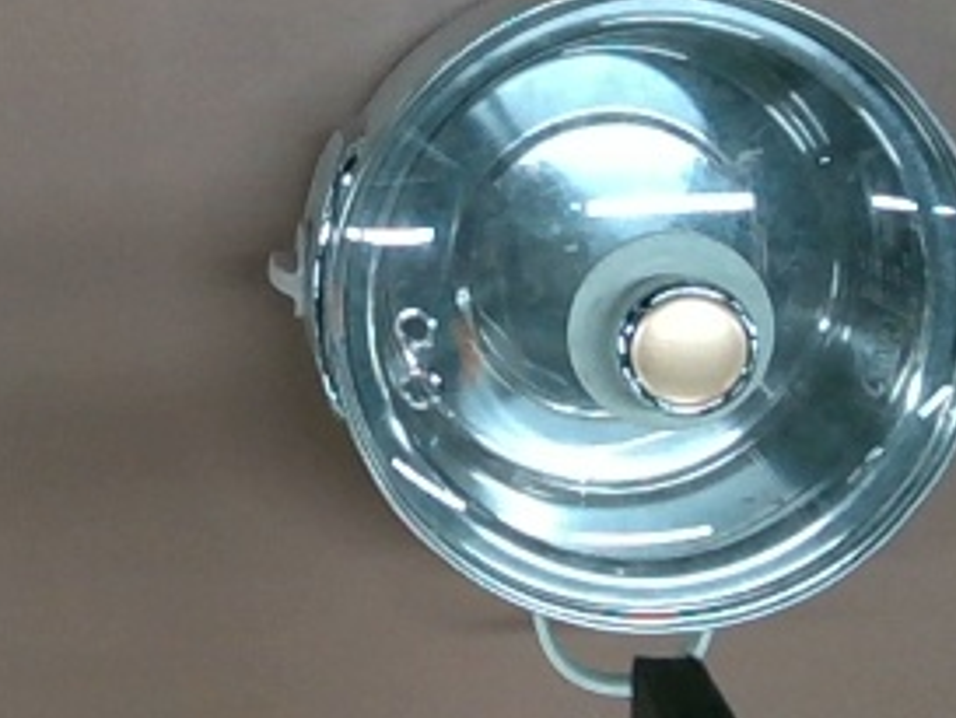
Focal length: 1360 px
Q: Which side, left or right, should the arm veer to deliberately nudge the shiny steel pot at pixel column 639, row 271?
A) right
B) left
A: A) right
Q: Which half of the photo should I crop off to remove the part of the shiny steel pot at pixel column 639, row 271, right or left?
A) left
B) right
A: B) right
